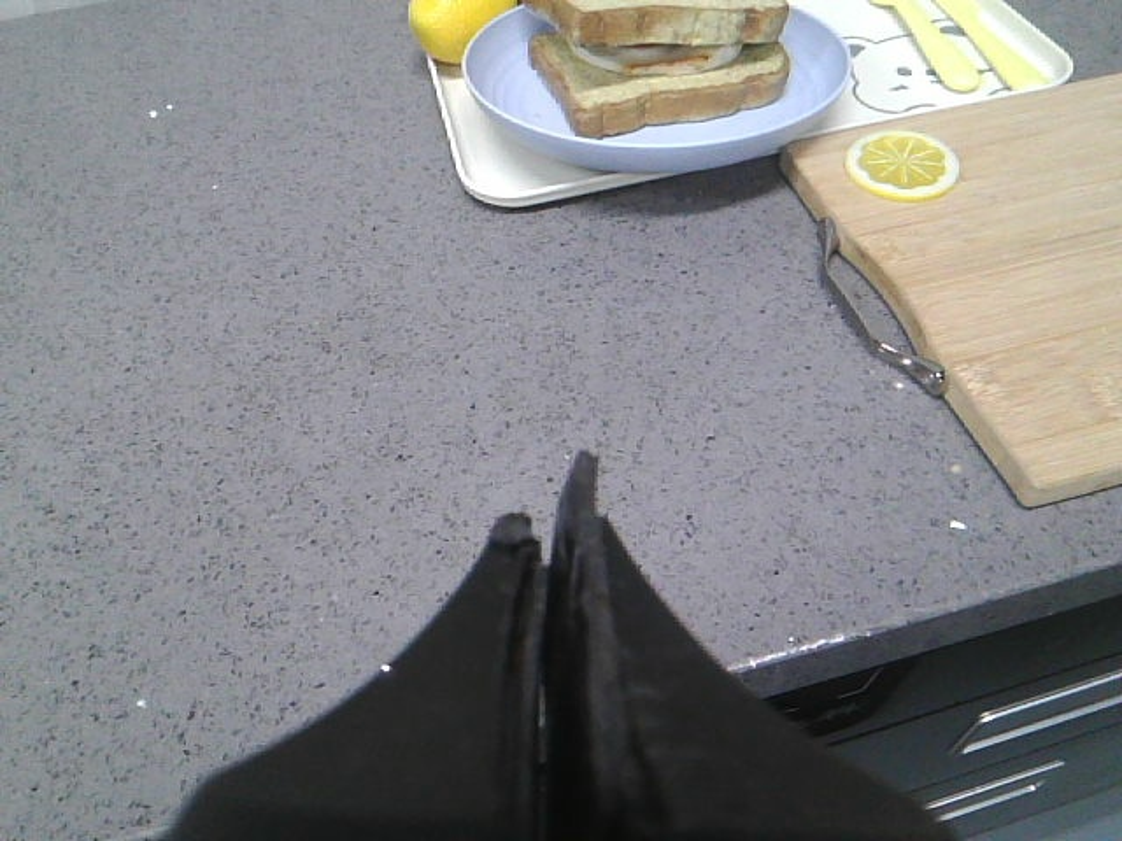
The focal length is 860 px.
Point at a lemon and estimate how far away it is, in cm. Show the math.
Position in the image: (898, 165)
Opposite edges: (845, 165), (958, 165)
Size in the image = 958 - 845 = 113 px
Real size ~ 5.7 cm
Depth = focal length * real size / size in the image = 860 * 5.7 / 113 = 43.4 cm
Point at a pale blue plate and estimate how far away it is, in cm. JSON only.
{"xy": [509, 88], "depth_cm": 52.7}
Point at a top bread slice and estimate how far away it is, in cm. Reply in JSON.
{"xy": [628, 30], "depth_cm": 45.8}
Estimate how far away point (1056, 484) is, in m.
0.33
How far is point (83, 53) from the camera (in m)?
0.63
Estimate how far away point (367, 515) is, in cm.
36.2
